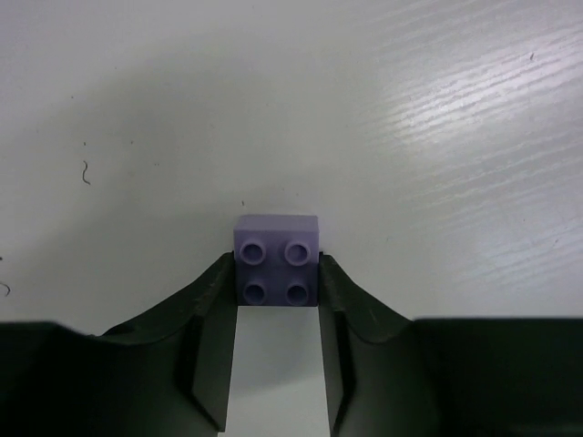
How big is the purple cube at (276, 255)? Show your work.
True span ≈ 3.5 cm
Opposite edges: (276, 215), (276, 305)
Span in pixels = 305 − 215 = 90 px
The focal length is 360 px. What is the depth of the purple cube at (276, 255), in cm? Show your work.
Distance = focal length × true span / span in pixels = 360 × 3.5 / 90 = 14.0 cm
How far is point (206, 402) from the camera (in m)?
0.087
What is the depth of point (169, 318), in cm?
8.2
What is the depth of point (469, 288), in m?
0.148
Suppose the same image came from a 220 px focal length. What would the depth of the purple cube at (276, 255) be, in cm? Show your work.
Distance = focal length × true span / span in pixels = 220 × 3.5 / 90 = 8.6 cm
